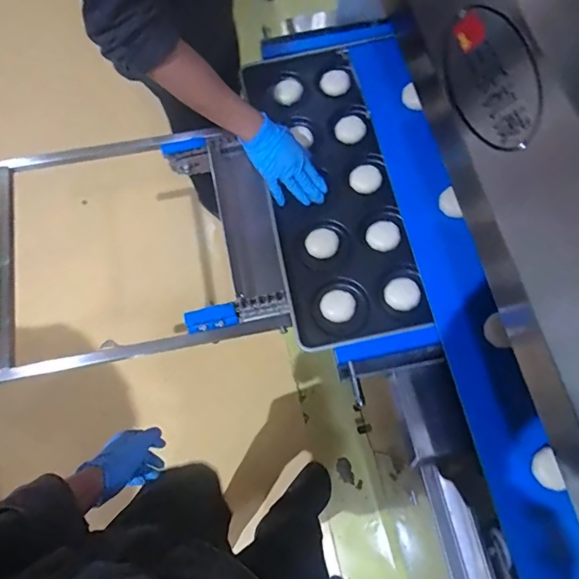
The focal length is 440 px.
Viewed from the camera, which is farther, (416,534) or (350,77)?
(416,534)

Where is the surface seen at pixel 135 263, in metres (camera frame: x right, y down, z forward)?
(-0.602, -0.101, 1.717)

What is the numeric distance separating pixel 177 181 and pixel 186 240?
0.725 ft

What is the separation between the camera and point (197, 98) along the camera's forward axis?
648 mm

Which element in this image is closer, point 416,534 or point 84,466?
point 84,466

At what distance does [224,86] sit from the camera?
0.65 metres

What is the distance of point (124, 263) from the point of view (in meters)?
1.72

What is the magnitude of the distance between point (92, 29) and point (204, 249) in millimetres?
1128

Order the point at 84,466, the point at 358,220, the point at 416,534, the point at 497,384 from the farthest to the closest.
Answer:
the point at 416,534 > the point at 358,220 > the point at 497,384 > the point at 84,466

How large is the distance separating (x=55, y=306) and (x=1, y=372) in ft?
3.54

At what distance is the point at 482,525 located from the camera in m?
0.64

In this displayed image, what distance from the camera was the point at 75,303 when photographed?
173.5cm

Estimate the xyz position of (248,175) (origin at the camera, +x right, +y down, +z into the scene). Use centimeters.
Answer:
(-8.5, -23.7, 91.0)

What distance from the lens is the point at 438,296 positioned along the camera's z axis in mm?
704

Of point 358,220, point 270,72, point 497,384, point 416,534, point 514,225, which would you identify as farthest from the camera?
point 416,534

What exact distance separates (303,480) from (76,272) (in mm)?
1165

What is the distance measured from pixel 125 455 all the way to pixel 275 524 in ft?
2.68

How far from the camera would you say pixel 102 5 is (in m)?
0.53

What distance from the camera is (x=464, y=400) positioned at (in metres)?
0.67

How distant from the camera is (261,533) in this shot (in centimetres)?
123.6

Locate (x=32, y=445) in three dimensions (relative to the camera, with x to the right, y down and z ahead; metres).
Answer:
(-0.763, 0.465, 1.301)

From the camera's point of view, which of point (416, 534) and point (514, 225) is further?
point (416, 534)

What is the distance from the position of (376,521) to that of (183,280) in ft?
3.50
